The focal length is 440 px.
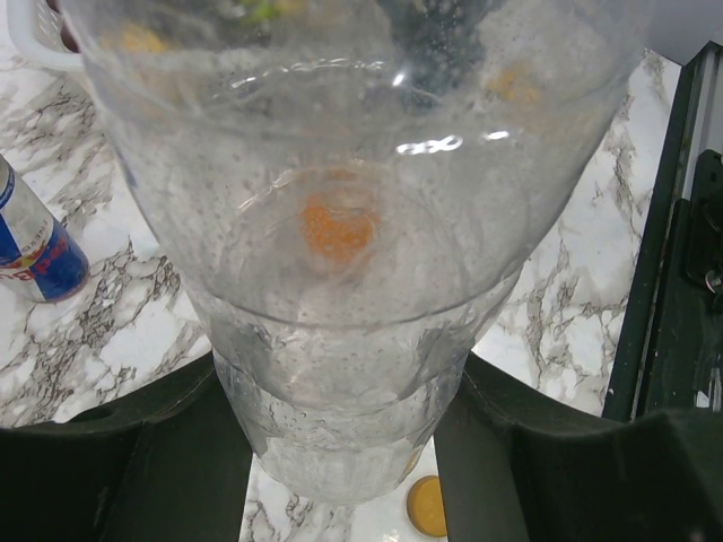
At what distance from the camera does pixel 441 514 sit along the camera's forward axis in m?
0.318

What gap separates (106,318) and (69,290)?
3.3 cm

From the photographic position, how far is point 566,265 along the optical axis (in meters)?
0.434

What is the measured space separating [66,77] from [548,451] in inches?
20.11

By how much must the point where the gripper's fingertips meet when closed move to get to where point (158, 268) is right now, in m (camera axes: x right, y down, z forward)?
(-0.159, -0.025, 0.205)

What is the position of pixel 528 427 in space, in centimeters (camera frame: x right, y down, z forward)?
(2.4, 2.2, 6.4)

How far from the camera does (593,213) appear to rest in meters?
0.467

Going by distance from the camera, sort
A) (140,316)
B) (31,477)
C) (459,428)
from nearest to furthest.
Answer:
1. (31,477)
2. (459,428)
3. (140,316)

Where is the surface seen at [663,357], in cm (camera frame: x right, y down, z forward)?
(28.3, 7.7, 41.5)

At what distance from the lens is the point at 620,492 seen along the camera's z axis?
0.136ft

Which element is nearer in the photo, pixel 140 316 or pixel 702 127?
pixel 140 316

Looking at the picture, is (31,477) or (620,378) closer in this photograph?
(31,477)

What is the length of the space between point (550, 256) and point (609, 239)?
0.255 feet

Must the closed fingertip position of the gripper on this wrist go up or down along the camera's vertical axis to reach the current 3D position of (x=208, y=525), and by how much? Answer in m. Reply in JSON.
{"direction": "down", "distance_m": 0.034}

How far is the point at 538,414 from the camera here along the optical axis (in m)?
0.074

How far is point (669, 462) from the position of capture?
3.5 centimetres

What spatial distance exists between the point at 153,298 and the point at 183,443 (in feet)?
0.972

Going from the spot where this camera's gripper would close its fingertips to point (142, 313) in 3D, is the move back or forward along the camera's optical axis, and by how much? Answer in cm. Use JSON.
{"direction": "forward", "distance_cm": 18.9}

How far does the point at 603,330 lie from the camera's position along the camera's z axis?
413mm

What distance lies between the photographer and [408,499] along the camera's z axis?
0.321 m

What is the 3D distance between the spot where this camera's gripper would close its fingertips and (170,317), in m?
0.240

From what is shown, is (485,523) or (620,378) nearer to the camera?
(485,523)

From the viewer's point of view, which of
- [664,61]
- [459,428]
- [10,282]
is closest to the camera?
[459,428]

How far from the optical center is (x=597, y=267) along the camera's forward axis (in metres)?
0.440

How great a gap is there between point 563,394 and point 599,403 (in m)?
0.035

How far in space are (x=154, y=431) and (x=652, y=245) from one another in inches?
20.96

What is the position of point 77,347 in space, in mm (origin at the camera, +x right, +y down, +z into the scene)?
(-210, 52, 320)
